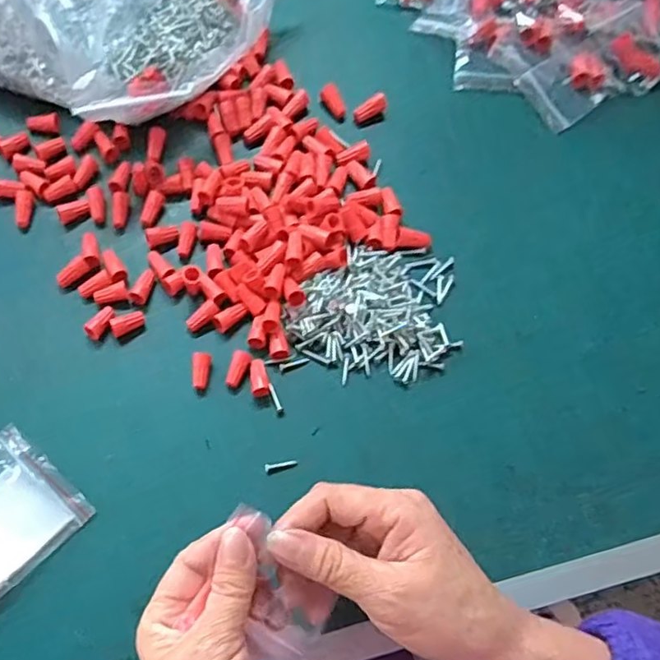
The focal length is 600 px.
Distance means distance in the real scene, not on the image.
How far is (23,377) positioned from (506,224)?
0.35m

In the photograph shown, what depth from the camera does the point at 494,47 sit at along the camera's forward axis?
0.52m

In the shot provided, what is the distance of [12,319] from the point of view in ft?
1.25

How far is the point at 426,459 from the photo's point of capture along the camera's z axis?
38.6cm

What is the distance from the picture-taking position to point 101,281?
386 mm

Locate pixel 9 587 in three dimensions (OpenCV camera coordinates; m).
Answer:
(-0.184, 0.147, 0.299)

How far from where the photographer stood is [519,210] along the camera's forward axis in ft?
1.59

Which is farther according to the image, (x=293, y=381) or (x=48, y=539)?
(x=293, y=381)

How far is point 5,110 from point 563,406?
17.60 inches

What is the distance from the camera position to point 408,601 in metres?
0.25

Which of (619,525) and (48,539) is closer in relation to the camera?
(48,539)

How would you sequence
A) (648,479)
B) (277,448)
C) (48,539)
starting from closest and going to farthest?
(48,539), (277,448), (648,479)

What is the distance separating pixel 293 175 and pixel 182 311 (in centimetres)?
12.1

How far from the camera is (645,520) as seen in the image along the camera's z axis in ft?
1.29

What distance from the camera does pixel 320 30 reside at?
531 millimetres

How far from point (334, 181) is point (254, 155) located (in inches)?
2.34

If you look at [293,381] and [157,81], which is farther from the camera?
[157,81]

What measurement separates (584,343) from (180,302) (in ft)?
0.88

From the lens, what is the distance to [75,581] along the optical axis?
0.31m

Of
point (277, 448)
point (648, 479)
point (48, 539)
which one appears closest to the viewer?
point (48, 539)

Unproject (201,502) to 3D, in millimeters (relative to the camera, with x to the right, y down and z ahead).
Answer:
(-78, 105, 345)

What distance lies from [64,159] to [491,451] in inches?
13.70

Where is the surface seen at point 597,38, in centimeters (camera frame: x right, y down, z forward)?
(18.2, -20.0, 54.2)
